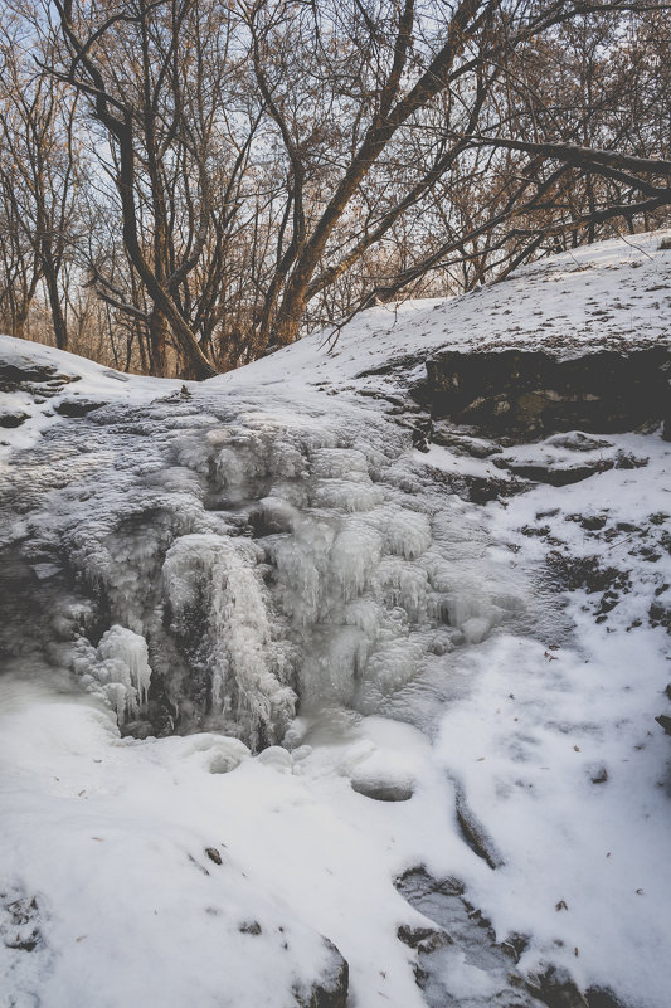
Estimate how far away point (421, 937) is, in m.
2.070
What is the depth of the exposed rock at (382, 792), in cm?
277.5
